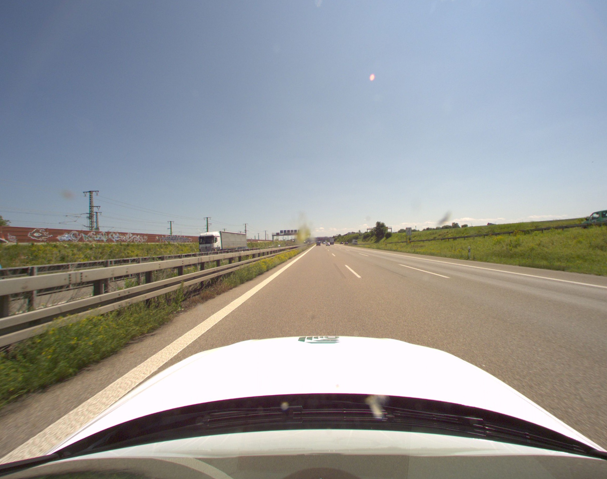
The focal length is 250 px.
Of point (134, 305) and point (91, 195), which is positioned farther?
point (91, 195)

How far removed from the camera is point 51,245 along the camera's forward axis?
3578cm

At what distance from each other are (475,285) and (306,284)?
19.0 ft

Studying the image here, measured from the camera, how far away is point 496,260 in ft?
55.8

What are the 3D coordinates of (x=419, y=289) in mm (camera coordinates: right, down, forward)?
(3634, 1532, 7674)

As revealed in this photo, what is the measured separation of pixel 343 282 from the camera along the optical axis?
9.49m

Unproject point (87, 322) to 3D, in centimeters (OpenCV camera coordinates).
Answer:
(-275, 105, 334)

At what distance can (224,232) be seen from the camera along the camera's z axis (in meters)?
41.5

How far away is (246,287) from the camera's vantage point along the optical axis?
28.4ft

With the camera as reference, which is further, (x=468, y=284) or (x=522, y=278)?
(x=522, y=278)

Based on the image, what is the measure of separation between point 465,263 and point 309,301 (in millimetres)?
14723

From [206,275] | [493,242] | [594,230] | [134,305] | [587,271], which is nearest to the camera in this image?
[134,305]

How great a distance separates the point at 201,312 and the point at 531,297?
8.30 meters

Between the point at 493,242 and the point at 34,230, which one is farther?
the point at 34,230

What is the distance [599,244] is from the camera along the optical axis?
16629 millimetres

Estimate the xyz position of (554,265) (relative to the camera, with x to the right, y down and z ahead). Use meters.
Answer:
(13.32, 1.36, 12.67)

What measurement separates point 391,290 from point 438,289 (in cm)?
148

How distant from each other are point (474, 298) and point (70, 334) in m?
7.86

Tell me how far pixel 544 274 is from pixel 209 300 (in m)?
14.0

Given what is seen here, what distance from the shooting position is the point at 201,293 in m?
7.75

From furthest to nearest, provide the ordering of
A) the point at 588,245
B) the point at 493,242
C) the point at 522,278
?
1. the point at 493,242
2. the point at 588,245
3. the point at 522,278

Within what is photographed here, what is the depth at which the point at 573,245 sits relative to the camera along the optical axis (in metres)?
18.7

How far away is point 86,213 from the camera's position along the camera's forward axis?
176 ft
